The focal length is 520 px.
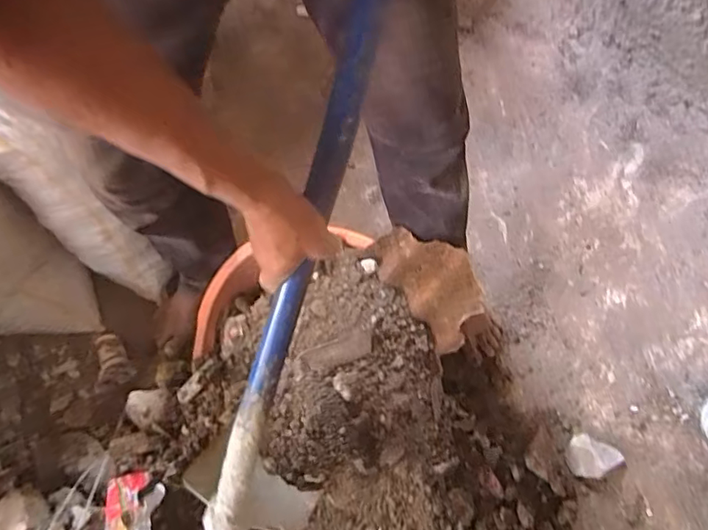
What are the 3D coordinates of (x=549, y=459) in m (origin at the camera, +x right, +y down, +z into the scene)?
(0.324, 0.323, 0.835)

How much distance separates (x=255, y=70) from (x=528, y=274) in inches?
35.14

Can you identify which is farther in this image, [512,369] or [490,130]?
[490,130]

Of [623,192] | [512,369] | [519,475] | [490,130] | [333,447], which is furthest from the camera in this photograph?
[490,130]

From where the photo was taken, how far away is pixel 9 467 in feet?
3.053

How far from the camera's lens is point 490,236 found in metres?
1.075

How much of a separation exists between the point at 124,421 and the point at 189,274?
0.289 metres

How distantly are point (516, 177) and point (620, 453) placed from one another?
0.598m

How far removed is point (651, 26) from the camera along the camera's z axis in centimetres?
103.3

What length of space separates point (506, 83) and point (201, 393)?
3.207ft

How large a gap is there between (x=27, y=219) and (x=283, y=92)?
2.186 ft

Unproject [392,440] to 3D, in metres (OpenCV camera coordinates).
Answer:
(0.062, 0.274, 0.808)

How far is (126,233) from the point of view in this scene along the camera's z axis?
985mm

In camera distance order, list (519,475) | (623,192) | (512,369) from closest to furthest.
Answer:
(519,475) → (512,369) → (623,192)

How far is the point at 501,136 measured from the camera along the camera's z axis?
46.83 inches

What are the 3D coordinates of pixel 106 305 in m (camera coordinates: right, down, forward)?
(-0.492, 0.082, 1.091)

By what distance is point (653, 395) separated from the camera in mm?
861

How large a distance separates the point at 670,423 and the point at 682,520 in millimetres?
148

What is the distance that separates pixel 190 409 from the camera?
907 mm

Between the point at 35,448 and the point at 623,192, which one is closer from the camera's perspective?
the point at 35,448

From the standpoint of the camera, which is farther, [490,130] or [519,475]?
[490,130]

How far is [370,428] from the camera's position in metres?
0.814

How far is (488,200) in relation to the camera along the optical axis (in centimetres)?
112.3
